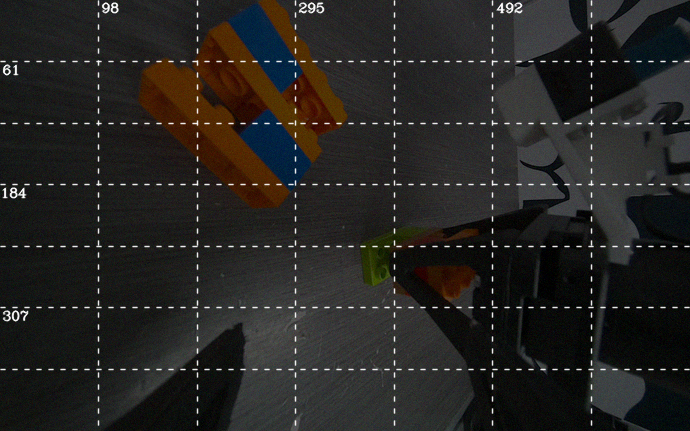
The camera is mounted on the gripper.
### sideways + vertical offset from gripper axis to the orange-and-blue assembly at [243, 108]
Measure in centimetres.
Left 5.4 cm / up 7.5 cm

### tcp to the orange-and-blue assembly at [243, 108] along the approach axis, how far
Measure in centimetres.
6.8 cm

